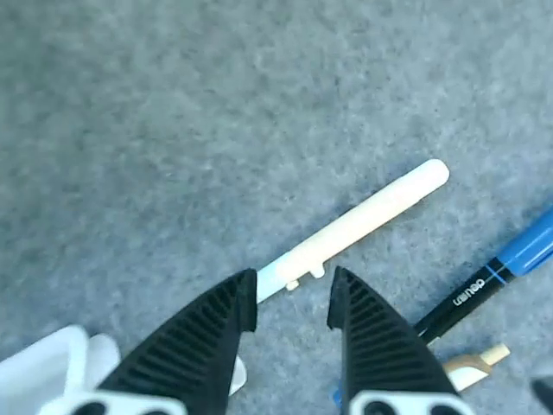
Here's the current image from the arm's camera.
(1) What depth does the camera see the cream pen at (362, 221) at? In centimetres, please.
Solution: It's about 16 centimetres away.
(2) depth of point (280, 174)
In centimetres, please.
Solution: Close to 17 centimetres.
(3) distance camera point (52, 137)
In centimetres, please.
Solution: Around 17 centimetres.
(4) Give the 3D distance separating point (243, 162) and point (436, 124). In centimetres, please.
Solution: The distance is about 8 centimetres.
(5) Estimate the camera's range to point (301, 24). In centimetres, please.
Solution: Approximately 15 centimetres.
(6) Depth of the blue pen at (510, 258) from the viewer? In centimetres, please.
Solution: I'd say 16 centimetres.
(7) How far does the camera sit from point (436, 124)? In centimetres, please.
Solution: Roughly 15 centimetres.
